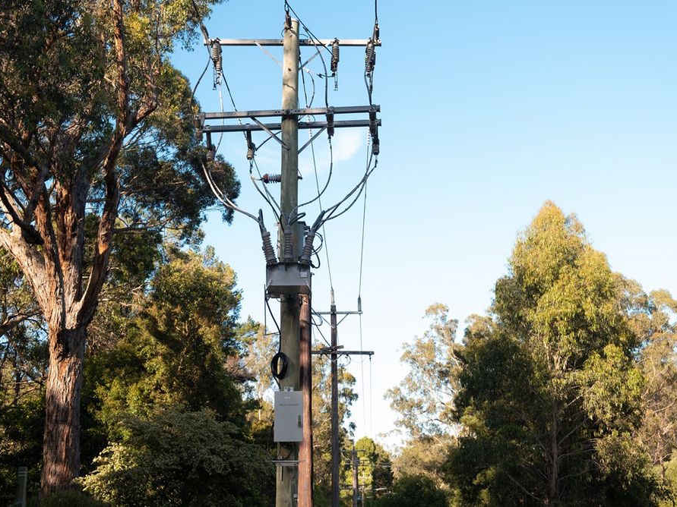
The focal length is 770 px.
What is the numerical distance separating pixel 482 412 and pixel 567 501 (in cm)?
436

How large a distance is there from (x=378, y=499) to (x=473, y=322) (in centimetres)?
1441

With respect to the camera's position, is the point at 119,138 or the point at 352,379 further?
the point at 352,379

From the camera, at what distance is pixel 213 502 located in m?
22.2

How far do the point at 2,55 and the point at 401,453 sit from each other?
48.3m

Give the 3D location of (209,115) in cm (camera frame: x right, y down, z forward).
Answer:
(-161, -172, 967)

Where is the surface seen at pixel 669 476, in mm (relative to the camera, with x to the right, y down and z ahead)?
(16852, 11370, 39170)

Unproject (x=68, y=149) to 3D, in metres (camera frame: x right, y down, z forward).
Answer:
(-6.71, -2.59, 19.24)

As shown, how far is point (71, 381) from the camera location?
1872 cm

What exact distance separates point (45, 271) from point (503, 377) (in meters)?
16.8

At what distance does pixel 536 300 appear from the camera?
29159 millimetres

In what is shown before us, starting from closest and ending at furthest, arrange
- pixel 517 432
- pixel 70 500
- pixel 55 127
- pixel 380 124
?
pixel 380 124
pixel 70 500
pixel 55 127
pixel 517 432

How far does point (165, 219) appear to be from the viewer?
2427cm

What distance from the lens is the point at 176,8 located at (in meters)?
19.8

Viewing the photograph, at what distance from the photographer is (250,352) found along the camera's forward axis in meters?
57.9

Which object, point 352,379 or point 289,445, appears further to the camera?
point 352,379

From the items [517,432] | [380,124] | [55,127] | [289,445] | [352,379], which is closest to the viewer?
[289,445]

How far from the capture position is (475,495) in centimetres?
3132

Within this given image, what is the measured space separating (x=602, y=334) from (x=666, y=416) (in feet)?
83.4

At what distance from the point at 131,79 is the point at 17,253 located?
208 inches

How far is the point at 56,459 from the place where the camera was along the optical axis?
59.4ft

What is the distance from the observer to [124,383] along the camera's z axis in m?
30.8

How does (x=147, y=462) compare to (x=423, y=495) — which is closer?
(x=147, y=462)
